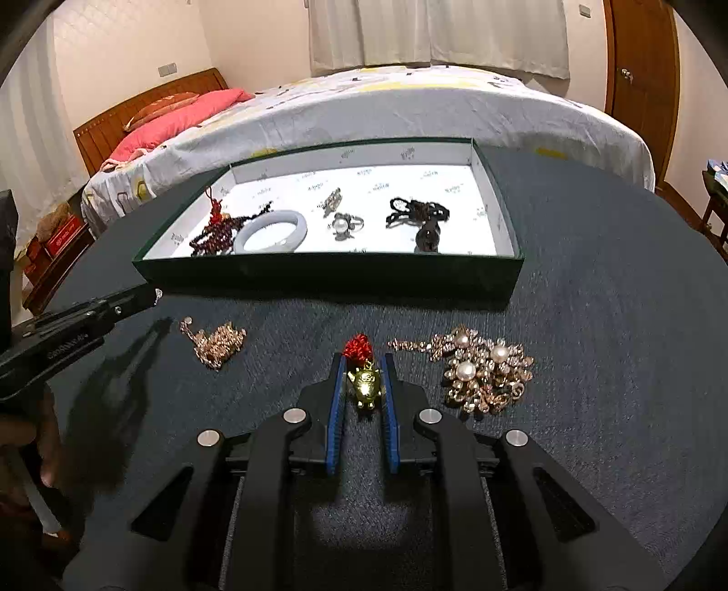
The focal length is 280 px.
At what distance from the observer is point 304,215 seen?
257 millimetres

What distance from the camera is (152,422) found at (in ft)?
0.430

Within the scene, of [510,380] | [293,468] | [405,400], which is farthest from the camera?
[510,380]

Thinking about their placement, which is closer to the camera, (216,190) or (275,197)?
(275,197)

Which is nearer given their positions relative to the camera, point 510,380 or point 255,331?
point 510,380

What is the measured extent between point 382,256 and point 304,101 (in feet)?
1.695

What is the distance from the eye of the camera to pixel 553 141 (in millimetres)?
360

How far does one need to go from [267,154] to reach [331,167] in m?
0.093

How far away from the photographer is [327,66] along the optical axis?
138.3 centimetres

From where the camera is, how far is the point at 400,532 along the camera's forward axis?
0.280ft

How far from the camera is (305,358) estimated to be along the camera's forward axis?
15.3 cm

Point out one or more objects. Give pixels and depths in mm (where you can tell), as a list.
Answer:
- white bangle [271,232]
- red knot [358,349]: 131 mm
- pearl ring [342,225]

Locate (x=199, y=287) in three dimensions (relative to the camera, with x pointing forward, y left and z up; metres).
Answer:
(0.210, 0.139, 0.005)

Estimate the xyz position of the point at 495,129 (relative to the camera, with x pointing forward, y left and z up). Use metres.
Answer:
(0.387, -0.229, 0.286)

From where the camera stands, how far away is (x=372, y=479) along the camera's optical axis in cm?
10.5

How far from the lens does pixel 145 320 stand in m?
0.198

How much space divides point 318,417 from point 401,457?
0.028 metres

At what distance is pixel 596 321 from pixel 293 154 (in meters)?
0.362
